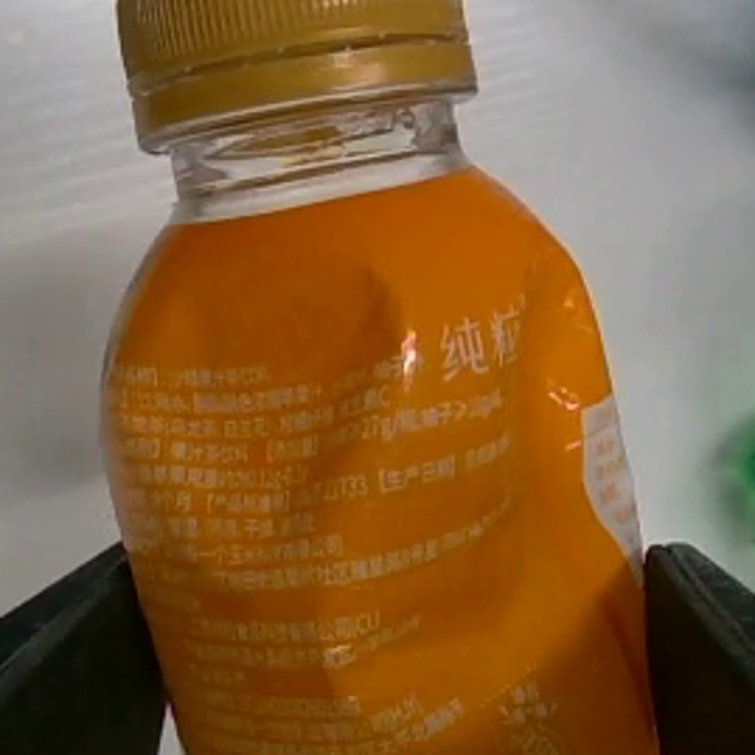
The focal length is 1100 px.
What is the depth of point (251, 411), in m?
0.106
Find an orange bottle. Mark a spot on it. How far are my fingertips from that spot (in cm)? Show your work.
Where the fingertips would meet: at (410, 562), depth ~ 14.9 cm
Orange bottle: at (363, 565), depth ~ 10.6 cm
Ahead = object depth - fingertip depth = 10.6 - 14.9 = -4.3 cm
Right of the fingertips ~ -0.3 cm
Down from the fingertips ~ -0.4 cm
Total distance = sqrt(ahead**2 + right**2 + down**2) = sqrt((-4.3)**2 + (-0.3)**2 + (-0.4)**2) = 4.3 cm
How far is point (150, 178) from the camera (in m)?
0.232
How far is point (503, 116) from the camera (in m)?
0.263
